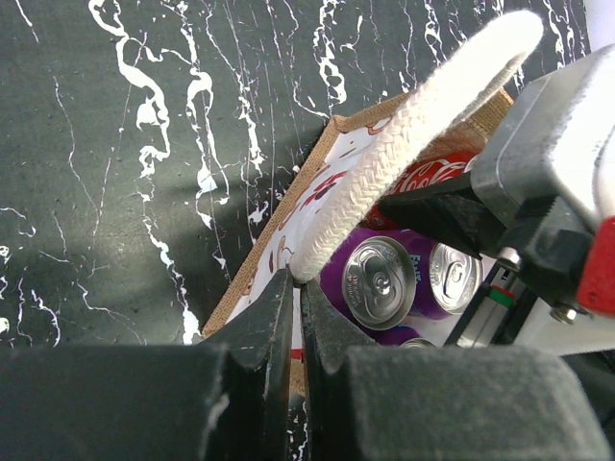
Looking through the camera, point [414, 168] is about 29.5 cm away.
Point [189, 95] appears at a camera distance of 28.2 cm.
The distance from the camera to point [46, 149] exceeds that to point [465, 55] by 15.4 cm.
Seen from the camera, point [443, 29] lies at a depth of 43.0 cm.
Checking point [359, 234] against point [110, 276], the farther from the camera turns out to be point [110, 276].
Between point [414, 168] and point [46, 149], the distance is 25.7 cm.
The distance of point [189, 95] from point [110, 276] is about 14.3 cm.
